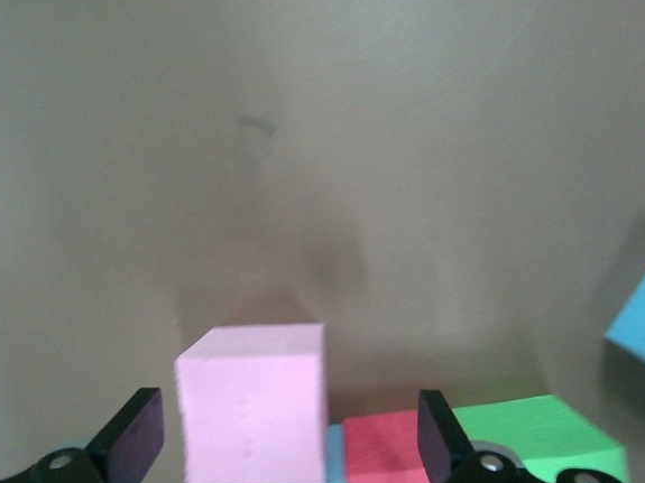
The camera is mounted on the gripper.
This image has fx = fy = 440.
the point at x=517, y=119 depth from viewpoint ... 23.7 centimetres
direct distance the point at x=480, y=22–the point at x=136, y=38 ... 18.8 centimetres
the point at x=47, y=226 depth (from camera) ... 24.4 centimetres
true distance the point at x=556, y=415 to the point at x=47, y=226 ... 29.4 centimetres
